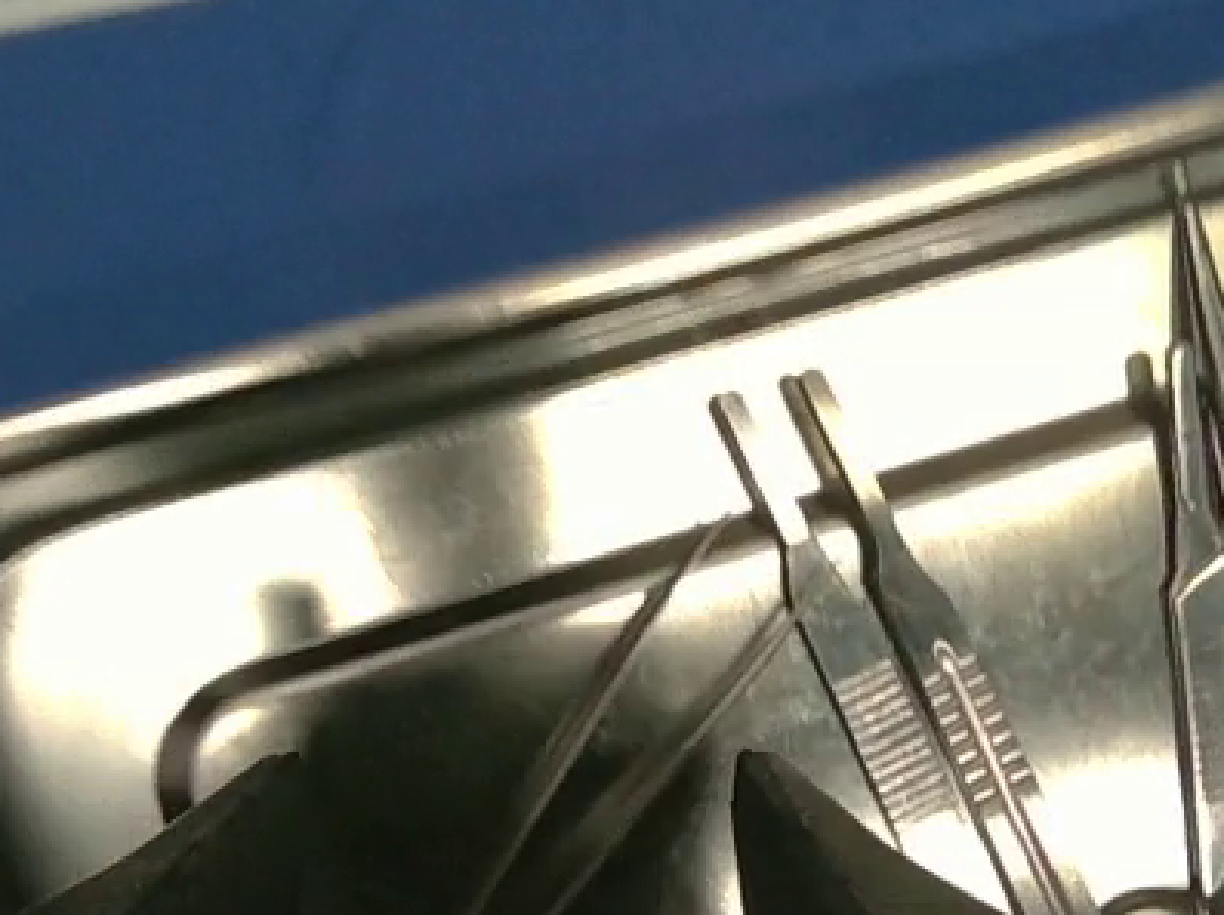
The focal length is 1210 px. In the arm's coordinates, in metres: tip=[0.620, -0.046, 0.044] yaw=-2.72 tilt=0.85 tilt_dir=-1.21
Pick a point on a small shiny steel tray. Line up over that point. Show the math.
Small shiny steel tray: pixel (362, 546)
Where the gripper would land: (520, 748)
Offset right in the image ≈ -0.021 m
Offset up in the image ≈ 0.028 m
Image right, in the arm's axes = (cos(yaw), sin(yaw)) = (cos(-2.72), sin(-2.72)) = (-0.912, -0.409)
Image up, in the arm's axes = (-sin(yaw), cos(yaw)) = (0.409, -0.912)
Move = offset right * image right + offset up * image up = -0.021 * (-0.912, -0.409) + 0.028 * (0.409, -0.912) = (0.031, -0.017) m
Goal = tip + move = (0.620, -0.046) + (0.031, -0.017) = (0.651, -0.063) m
Distance to move = sqrt(0.031^2 + (-0.017)^2) = 0.035 m
Lined up before moving (within 0.02 m)? 0.035 >= 0.02, so no
